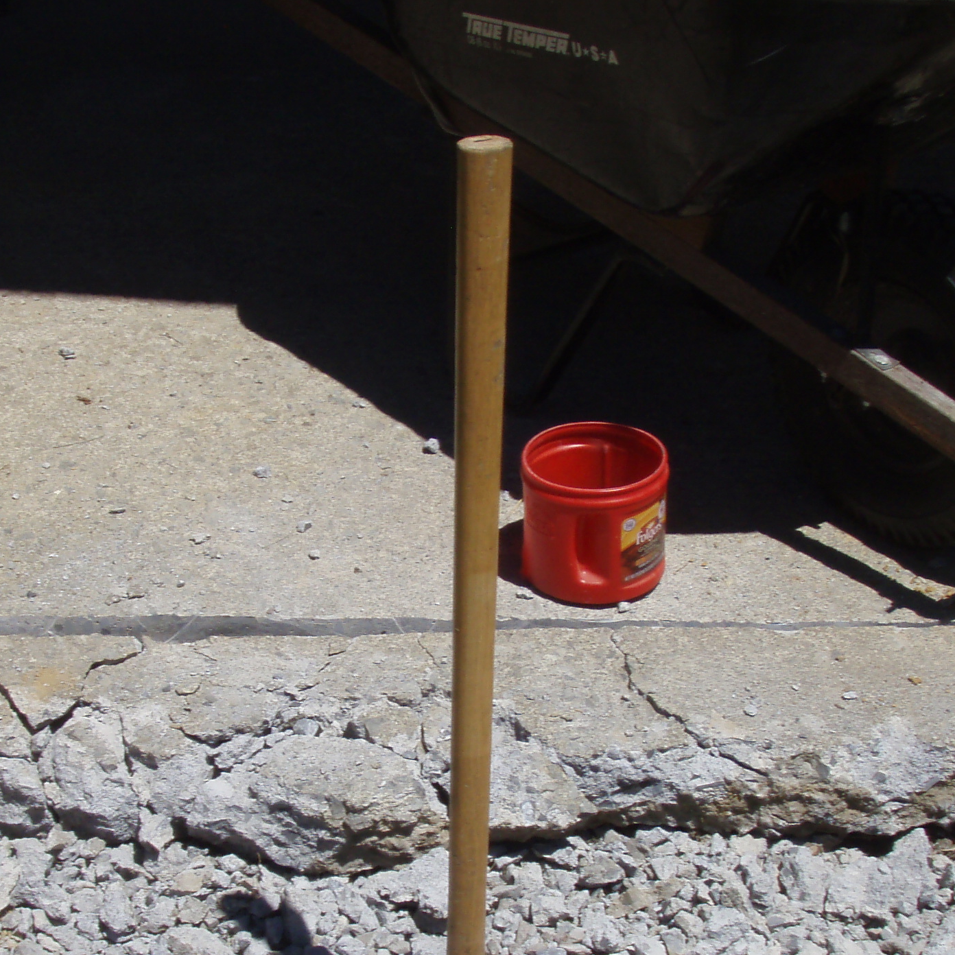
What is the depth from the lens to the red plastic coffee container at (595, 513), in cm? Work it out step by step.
Edges: (594, 421), (594, 605)
Physical span across the line of sight ≈ 30.7 cm
Span in pixels = 605 - 421 = 184 px
Focal length ≈ 1650 px
Depth = focal length * physical span / span in pixels = 1650 * 30.7 / 184 = 275.3 cm
